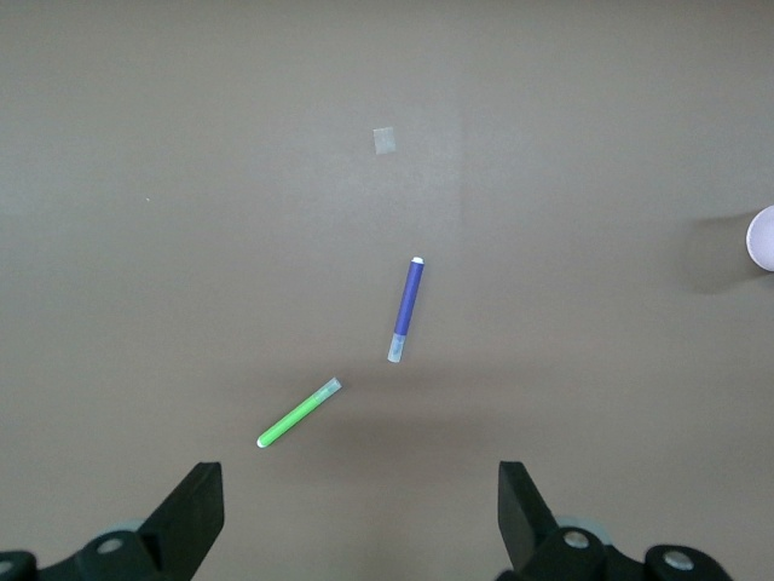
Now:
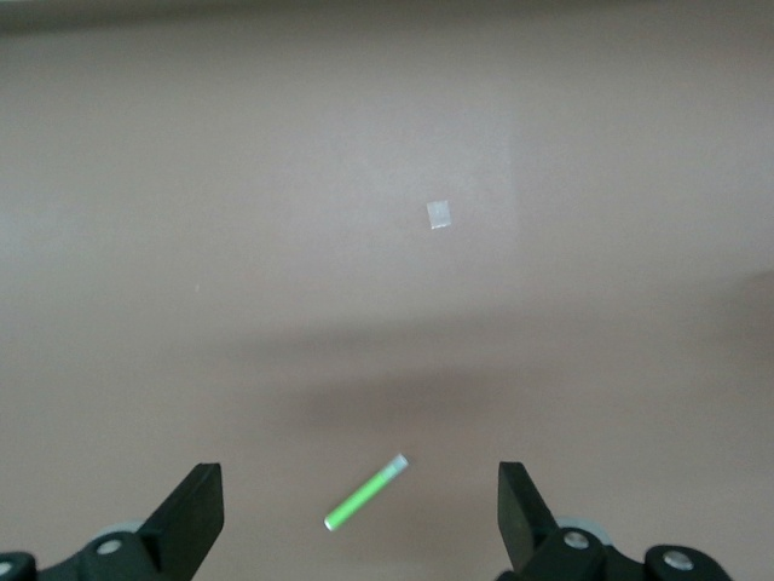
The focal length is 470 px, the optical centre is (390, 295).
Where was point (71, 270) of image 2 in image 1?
[29, 174]
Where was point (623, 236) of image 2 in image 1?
[564, 174]
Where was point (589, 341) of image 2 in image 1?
[526, 277]
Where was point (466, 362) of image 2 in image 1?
[403, 289]
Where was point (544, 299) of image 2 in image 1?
[484, 231]
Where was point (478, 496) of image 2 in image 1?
[409, 427]
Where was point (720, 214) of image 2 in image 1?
[661, 158]
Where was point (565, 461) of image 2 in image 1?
[497, 397]
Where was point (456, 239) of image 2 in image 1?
[400, 166]
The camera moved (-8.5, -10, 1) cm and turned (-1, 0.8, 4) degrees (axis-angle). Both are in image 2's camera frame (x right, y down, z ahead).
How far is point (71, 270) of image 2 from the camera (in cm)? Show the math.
Match in image 1: (29, 174)
Lens distortion: small
Without the rotation = (29, 174) rotated by (1, -0.8, -4) degrees = (9, 190)
Parallax in y = 190 − 270 = -80 px
Pixels from centre = 190 − 295 = -105 px
Depth = (focal length × move down − pixels from centre × move ahead) ÷ parallax = (470 × (-10) − (-105) × 1) ÷ (-80) = (-4700 − (-105)) ÷ (-80) = -4595 ÷ (-80) = 57.4 cm
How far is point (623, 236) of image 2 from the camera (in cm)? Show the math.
Match in image 1: (564, 174)
Lens distortion: small
Without the rotation = (564, 174) rotated by (1, -0.8, -4) degrees = (548, 154)
Parallax in y = 154 − 236 = -82 px
Pixels from centre = 154 − 295 = -141 px
Depth = (focal length × move down − pixels from centre × move ahead) ÷ parallax = (470 × (-10) − (-141) × 1) ÷ (-82) = (-4700 − (-141)) ÷ (-82) = -4559 ÷ (-82) = 55.6 cm
